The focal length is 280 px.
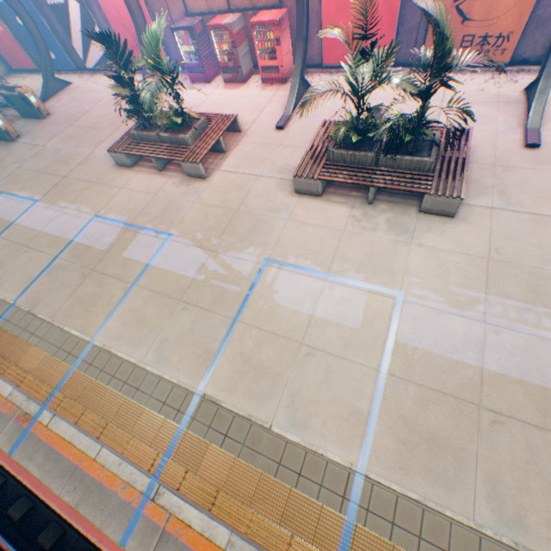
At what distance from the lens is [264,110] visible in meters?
10.5

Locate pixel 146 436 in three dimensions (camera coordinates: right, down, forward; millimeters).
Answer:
(-2329, 2905, 4984)

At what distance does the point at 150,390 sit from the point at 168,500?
184cm

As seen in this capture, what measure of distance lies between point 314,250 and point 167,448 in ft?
16.1

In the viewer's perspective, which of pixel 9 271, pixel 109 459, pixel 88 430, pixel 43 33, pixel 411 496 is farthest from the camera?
pixel 43 33

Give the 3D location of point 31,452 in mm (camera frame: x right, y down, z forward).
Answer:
(-4599, 3334, 5191)

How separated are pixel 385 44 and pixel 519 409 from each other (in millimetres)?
11572

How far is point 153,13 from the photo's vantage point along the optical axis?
12023 mm

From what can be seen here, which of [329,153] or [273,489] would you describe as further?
[329,153]

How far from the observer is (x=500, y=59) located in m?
8.89

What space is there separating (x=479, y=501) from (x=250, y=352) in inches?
158

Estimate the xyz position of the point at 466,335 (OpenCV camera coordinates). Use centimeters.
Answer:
(343, 108, 496)

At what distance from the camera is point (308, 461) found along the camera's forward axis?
4.38 meters

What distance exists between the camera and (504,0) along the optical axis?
25.8 ft

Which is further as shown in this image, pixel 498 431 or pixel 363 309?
pixel 363 309

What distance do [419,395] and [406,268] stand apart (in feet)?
8.36

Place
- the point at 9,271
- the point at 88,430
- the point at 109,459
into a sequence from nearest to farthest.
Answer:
the point at 109,459
the point at 88,430
the point at 9,271

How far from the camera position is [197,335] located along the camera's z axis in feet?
19.3

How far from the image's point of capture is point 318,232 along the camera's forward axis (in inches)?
268

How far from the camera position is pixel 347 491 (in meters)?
4.11

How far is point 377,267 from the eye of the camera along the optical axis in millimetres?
6016

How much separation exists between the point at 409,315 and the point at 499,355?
1.51 m
